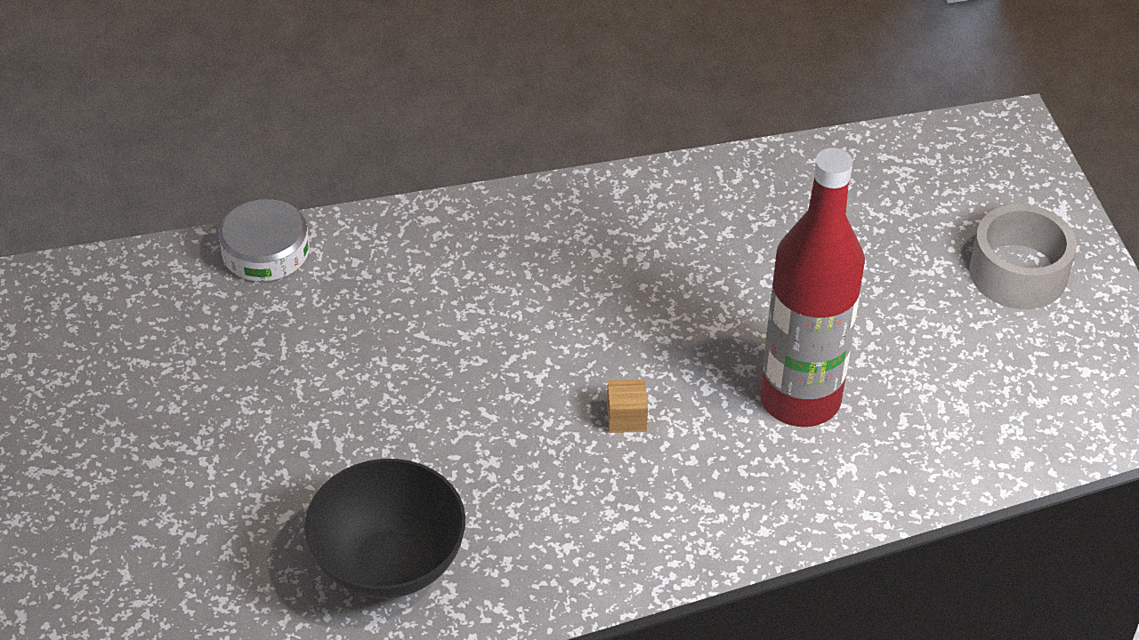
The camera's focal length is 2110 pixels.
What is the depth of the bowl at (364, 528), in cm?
179.3
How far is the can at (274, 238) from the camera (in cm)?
201.3
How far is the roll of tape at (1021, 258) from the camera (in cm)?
213.0
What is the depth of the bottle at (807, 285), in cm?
181.6
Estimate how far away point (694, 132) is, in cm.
329.3
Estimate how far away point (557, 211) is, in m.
2.104
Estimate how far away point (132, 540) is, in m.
1.834
